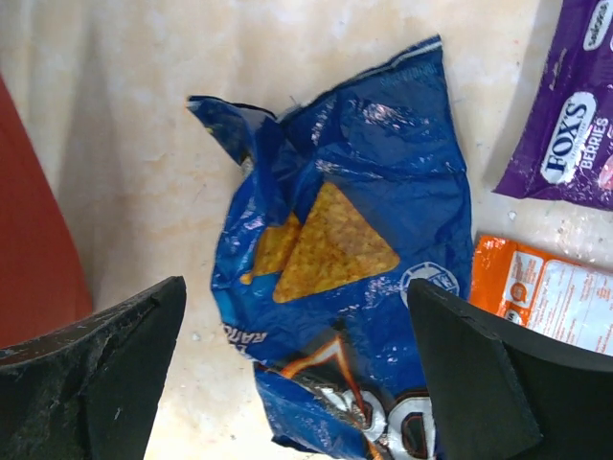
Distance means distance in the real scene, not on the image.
distance pixel (181, 44) to pixel (430, 193) = 22.0 cm
pixel (41, 393) ↔ pixel (130, 374) distance = 3.6 cm
viewer distance to pixel (41, 393) = 6.6 cm
